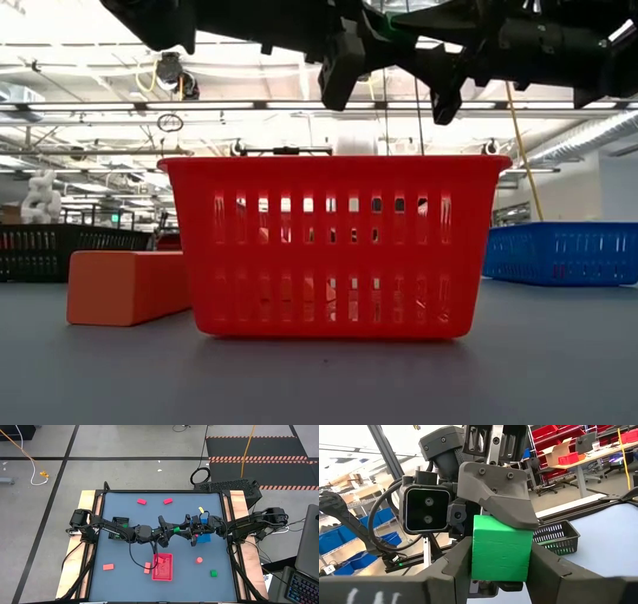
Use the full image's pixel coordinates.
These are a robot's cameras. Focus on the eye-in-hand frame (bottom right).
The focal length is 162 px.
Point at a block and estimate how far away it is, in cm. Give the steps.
Pixel: (501, 546)
Edges: (472, 546), (530, 551)
Apparent size = √((530 − 472)² + (551 − 546)²) = 58 px
True size ≈ 3.0 cm
Depth = focal length × true size / apparent size = 162 × 3.0 / 58 = 8.4 cm
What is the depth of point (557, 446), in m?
2.306
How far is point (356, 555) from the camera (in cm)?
286.4
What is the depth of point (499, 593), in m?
0.369
